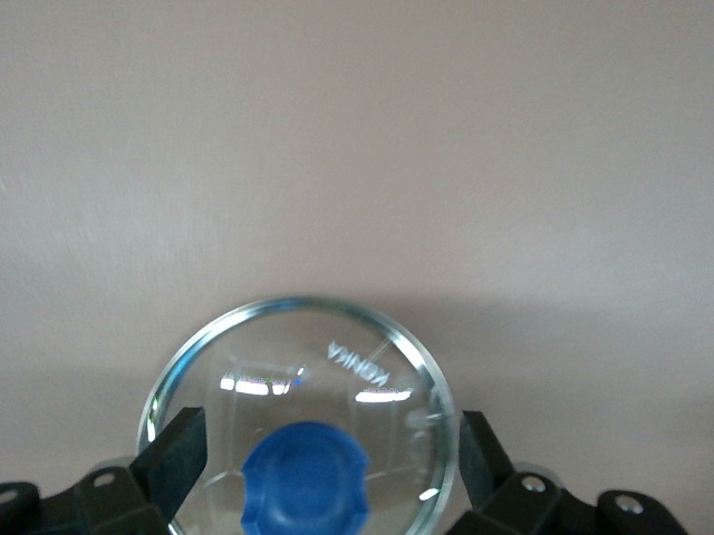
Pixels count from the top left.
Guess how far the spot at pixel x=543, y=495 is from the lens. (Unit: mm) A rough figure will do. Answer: Around 100 millimeters
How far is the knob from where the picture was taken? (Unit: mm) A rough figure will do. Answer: Around 183 millimeters
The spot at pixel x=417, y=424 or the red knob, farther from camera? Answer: No red knob in view, so I can't say.
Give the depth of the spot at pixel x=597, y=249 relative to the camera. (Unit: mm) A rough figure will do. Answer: Around 269 millimeters
